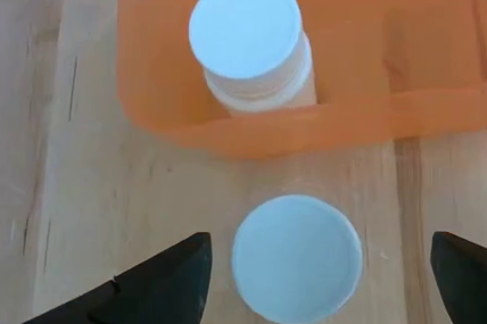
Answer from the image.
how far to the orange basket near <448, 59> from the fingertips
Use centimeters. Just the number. 12.6
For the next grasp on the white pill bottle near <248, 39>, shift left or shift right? left
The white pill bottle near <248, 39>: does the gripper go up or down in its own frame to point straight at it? up
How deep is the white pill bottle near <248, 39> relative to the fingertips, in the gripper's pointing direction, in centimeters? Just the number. 2.7
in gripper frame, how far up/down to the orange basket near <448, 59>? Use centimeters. up: 5.2
